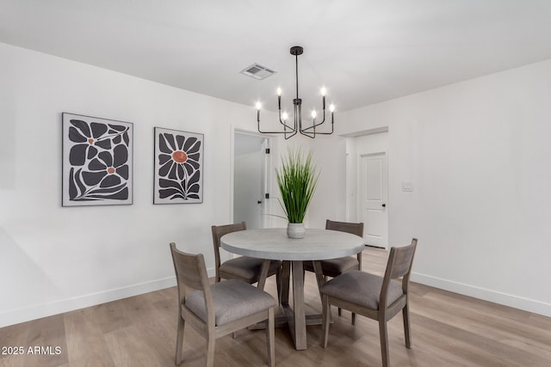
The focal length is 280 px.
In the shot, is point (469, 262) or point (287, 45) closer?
point (287, 45)

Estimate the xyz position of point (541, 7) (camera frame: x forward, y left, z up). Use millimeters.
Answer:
(1801, -1734, 1149)

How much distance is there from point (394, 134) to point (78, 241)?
380 centimetres

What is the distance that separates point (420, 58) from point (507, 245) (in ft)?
6.67

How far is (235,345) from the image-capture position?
201cm

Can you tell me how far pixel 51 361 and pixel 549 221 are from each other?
4.13 metres

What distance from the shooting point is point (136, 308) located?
2.60 m

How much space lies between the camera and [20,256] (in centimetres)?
233

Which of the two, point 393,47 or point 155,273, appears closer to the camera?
point 393,47

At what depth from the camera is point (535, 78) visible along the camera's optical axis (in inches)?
103

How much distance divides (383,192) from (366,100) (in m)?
2.06

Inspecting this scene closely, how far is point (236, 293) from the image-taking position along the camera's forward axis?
1.75 m

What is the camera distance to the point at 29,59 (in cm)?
238

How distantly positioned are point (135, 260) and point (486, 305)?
142 inches

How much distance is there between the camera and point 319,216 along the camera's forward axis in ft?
15.6

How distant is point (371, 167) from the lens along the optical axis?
5.35 m

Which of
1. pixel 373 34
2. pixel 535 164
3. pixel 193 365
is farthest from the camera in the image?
pixel 535 164

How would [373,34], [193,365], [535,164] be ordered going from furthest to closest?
[535,164]
[373,34]
[193,365]

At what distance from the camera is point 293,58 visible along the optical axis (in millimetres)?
2502

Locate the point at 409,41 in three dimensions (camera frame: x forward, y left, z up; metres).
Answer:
(2.23, -1.08, 1.14)

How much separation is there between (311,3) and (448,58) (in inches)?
60.4

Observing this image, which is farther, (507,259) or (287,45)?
(507,259)

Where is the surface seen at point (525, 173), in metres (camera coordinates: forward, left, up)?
(2.66, -2.40, 0.10)
